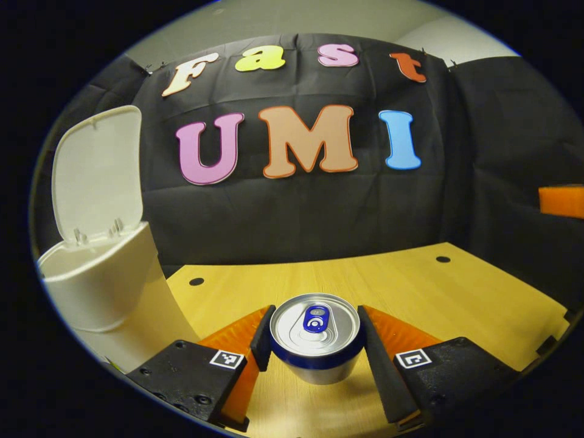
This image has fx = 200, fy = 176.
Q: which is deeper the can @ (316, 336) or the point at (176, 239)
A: The point at (176, 239) is further away.
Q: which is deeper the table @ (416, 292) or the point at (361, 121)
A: The point at (361, 121) is further away.
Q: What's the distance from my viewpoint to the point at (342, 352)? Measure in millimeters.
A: About 90 mm.
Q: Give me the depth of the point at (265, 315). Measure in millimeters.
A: Approximately 127 mm.
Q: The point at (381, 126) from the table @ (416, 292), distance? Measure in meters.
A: Roughly 0.643 m.
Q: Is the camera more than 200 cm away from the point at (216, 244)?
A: no
